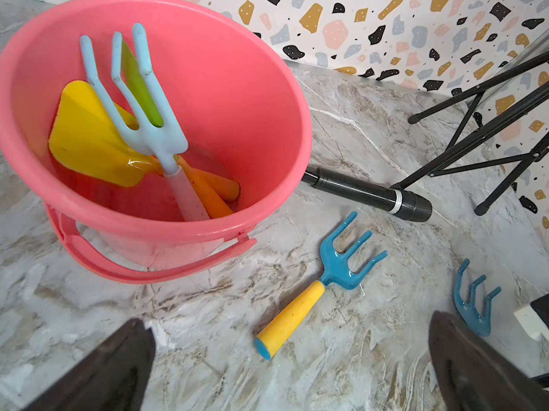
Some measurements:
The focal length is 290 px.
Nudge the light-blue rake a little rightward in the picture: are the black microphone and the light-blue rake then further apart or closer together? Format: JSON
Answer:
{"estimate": "closer together"}
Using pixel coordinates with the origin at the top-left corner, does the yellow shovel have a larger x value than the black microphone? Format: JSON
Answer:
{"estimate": "no"}
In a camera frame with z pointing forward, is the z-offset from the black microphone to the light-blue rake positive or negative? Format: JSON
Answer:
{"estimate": "negative"}
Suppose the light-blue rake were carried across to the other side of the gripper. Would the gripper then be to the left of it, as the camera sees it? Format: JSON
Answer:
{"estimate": "yes"}
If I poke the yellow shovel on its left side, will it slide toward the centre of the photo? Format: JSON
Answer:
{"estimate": "yes"}
